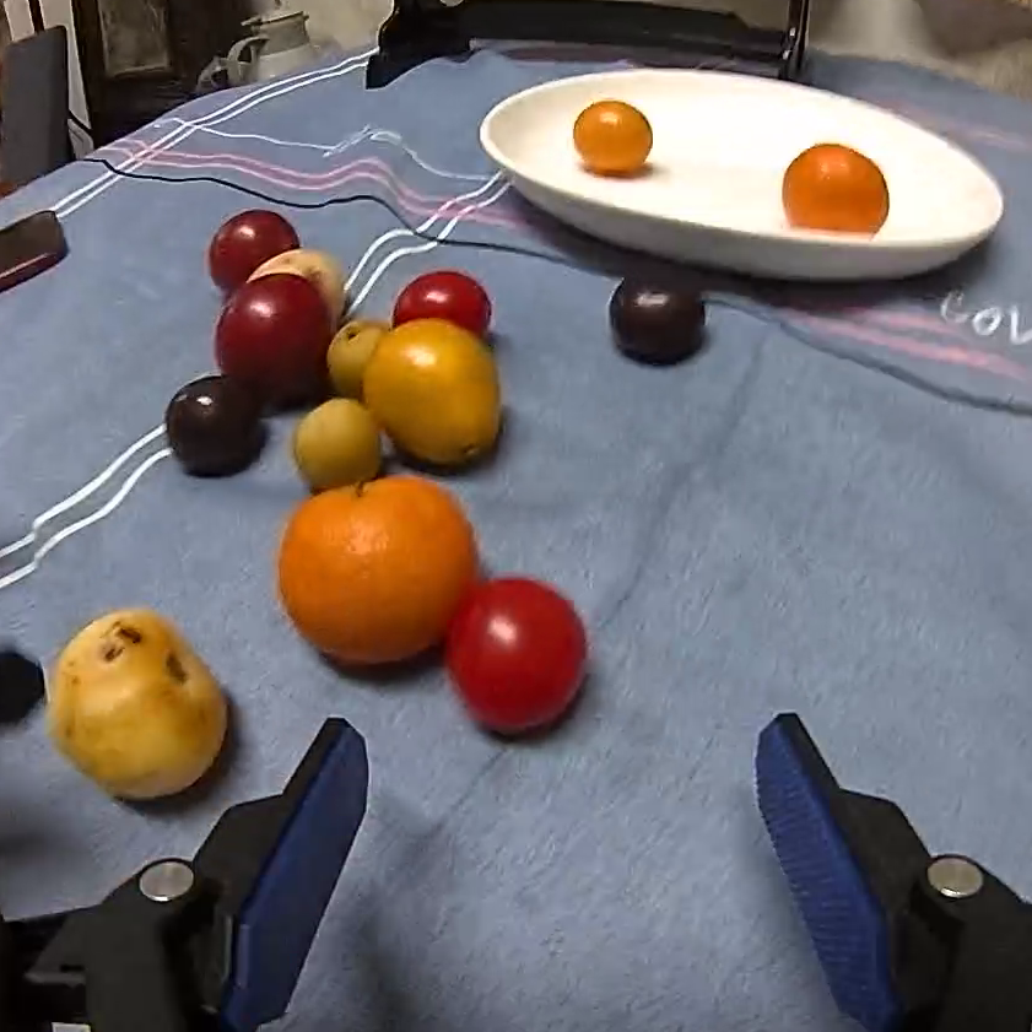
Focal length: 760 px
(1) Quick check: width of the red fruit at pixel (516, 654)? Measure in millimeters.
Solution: 29
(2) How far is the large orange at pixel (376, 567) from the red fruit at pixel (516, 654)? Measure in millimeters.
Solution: 32
